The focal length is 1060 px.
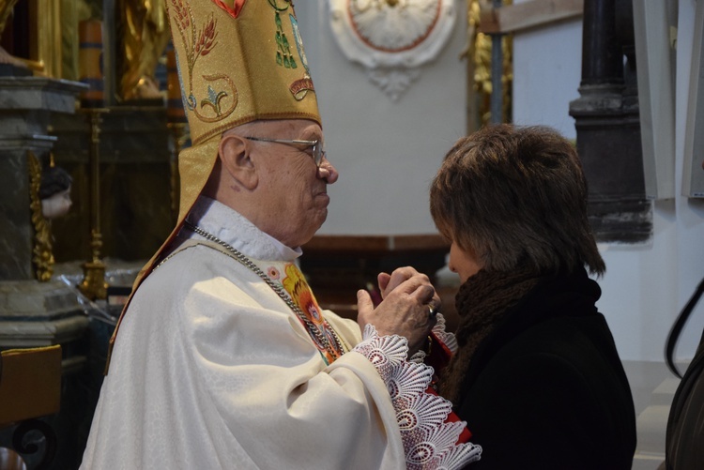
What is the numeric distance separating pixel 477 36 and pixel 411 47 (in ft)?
1.95

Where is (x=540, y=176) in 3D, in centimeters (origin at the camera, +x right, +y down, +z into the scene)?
(39, -12, 217)

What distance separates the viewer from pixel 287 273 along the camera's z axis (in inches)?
98.7

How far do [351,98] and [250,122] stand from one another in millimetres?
7320

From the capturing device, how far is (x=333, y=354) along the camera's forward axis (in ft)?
8.20

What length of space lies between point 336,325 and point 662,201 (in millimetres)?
1744

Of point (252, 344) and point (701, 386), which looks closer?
point (701, 386)

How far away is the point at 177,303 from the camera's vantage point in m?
2.21

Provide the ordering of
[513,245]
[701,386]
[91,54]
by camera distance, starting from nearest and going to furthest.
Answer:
[701,386], [513,245], [91,54]

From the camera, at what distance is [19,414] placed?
3887 millimetres

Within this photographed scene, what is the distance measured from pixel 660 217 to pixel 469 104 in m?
5.75

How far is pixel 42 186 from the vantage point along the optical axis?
17.2ft

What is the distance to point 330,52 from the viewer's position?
9.67 metres

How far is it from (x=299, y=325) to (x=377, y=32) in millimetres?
7493

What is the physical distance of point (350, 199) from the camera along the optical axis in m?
9.74

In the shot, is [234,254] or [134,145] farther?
[134,145]

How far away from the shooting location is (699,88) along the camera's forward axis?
11.3ft

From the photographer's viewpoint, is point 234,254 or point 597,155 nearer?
point 234,254

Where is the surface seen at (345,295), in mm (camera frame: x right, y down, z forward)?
(-50, 501, 8688)

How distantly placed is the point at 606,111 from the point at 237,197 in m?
2.43

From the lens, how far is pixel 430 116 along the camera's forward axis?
31.6 feet

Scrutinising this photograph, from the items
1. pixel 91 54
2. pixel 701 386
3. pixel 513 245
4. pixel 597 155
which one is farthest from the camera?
pixel 91 54

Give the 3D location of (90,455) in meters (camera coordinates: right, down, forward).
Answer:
(-0.56, 0.47, 2.26)
